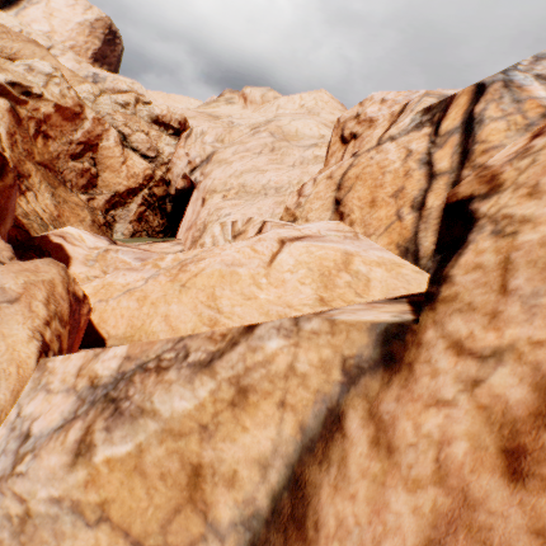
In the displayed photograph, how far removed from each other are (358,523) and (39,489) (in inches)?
167

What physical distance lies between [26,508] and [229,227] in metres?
13.5

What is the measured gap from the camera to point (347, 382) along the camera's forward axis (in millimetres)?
4834

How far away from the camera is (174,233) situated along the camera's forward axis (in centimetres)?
3284

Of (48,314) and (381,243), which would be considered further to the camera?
(381,243)

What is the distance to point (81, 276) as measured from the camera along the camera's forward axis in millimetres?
16561

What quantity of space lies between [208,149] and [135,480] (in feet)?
74.4

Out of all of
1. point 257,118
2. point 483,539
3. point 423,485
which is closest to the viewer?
point 483,539

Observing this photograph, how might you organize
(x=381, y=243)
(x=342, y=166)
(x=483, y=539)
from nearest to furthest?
(x=483, y=539) < (x=381, y=243) < (x=342, y=166)

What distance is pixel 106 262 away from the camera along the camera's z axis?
1793 centimetres

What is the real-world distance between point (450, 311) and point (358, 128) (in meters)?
16.9

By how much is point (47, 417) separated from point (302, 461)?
4067mm

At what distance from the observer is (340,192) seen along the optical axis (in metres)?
15.4

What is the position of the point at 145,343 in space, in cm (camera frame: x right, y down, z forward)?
(-204, 108, 672)

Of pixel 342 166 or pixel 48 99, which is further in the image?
pixel 48 99

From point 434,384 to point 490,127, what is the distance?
9371 mm

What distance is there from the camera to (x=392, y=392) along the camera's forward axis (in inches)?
173

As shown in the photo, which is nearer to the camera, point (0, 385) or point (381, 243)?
point (0, 385)

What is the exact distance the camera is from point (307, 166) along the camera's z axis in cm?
2182

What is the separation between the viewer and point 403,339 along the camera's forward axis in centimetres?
469

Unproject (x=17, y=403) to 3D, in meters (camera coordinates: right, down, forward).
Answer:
(-4.27, 2.12, 7.17)

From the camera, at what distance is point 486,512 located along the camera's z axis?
2.90 m

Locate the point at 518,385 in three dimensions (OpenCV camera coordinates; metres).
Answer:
(1.88, 0.84, 3.21)
